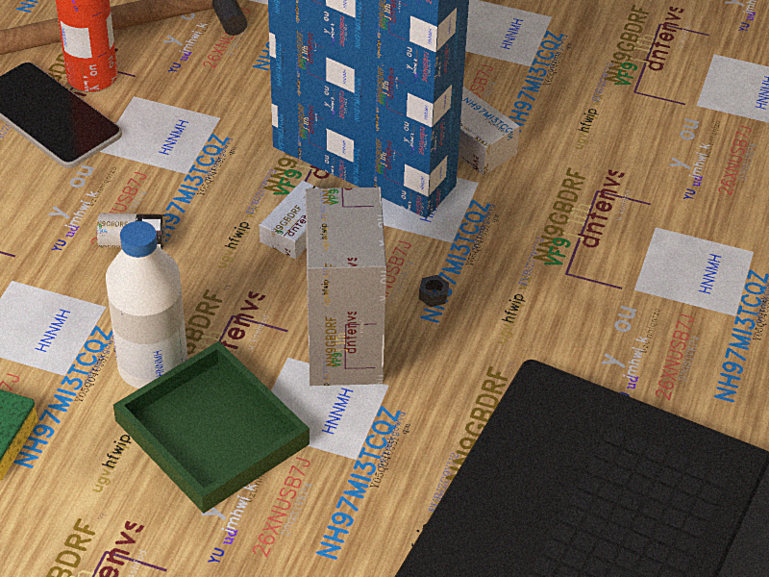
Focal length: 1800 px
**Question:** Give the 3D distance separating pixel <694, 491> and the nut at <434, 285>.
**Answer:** ~0.32 meters

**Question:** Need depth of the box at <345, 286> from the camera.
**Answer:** ~1.51 meters

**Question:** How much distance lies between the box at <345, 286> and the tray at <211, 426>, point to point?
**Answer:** ~0.18 meters

